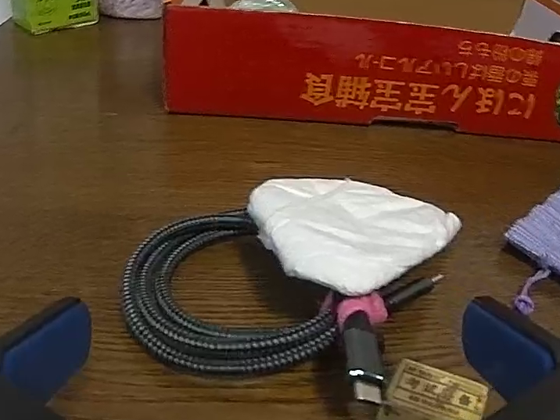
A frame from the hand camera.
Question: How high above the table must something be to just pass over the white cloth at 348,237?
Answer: approx. 3.8 cm

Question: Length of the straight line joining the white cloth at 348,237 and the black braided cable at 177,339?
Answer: approx. 7.1 cm

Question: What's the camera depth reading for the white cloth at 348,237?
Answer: approx. 20.9 cm

